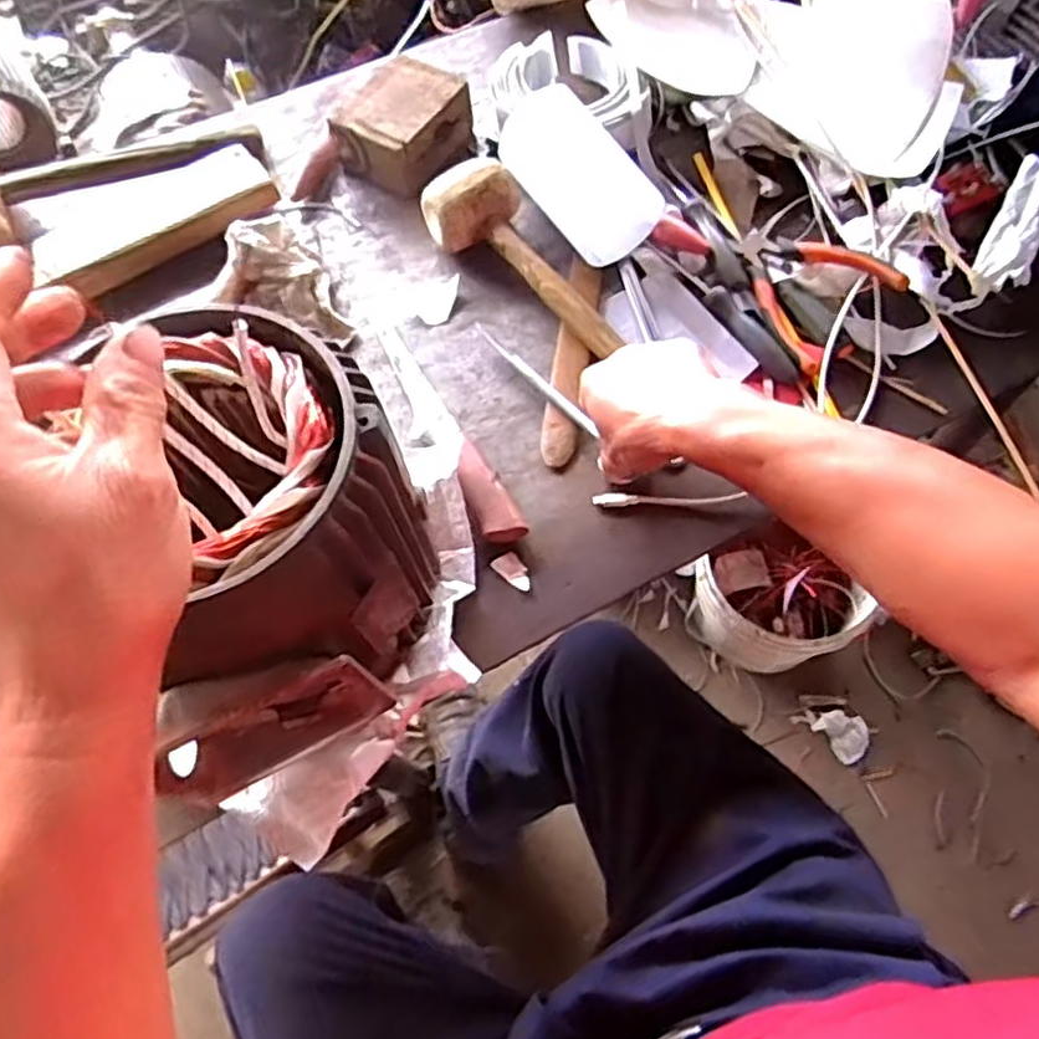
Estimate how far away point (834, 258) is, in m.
0.615
